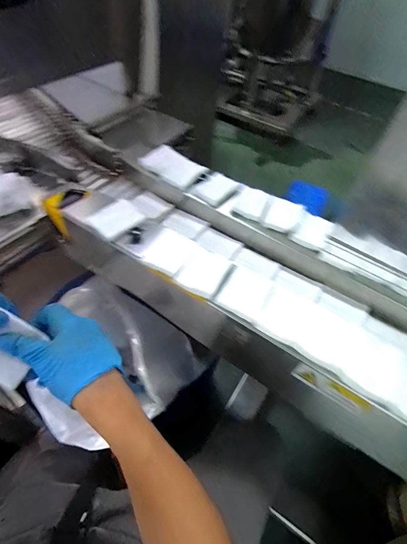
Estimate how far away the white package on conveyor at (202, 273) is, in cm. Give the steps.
Edges: (214, 253), (191, 292)
Physical size ≈ 7.9 cm
Size in the image = √((214 − 191)² + (292 − 253)²) = 45 px
Focal length ≈ 290 px
Depth = focal length × physical size ÷ size in the image = 290 × 7.9 ÷ 45 = 50.9 cm
